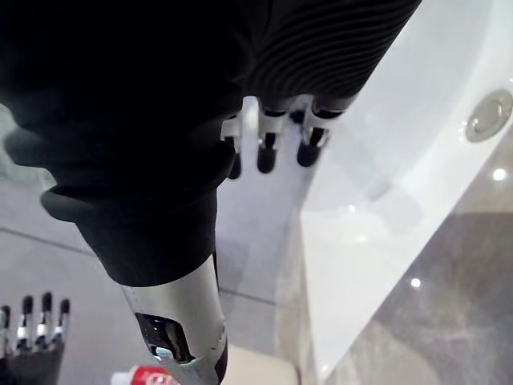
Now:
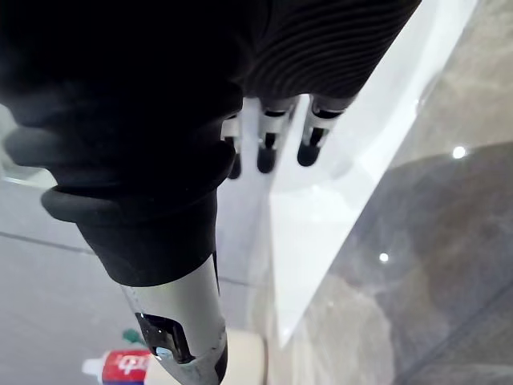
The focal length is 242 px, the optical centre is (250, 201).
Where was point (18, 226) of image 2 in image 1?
[57, 232]
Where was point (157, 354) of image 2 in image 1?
on the gripper
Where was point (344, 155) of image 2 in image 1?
[382, 175]
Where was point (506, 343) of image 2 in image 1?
out of view
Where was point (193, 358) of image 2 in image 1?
on the gripper
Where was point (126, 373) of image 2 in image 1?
out of view
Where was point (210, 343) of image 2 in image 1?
on the gripper
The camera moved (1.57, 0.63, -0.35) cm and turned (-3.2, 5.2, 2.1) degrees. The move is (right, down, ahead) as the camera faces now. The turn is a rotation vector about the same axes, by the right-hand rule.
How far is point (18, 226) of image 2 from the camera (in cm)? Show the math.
In image 1: (57, 232)
Lens distortion: small
With the camera's turn undone = (57, 232) rotated by (3.2, -5.2, -2.1) degrees = (21, 228)
Shift in x = 21 - 18 = 3 px, too small to triangulate
Depth by eye ≈ 65.6 cm
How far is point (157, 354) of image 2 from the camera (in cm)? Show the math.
In image 1: it moves with the camera, so can't triangulate
Depth by eye ≈ 7.9 cm
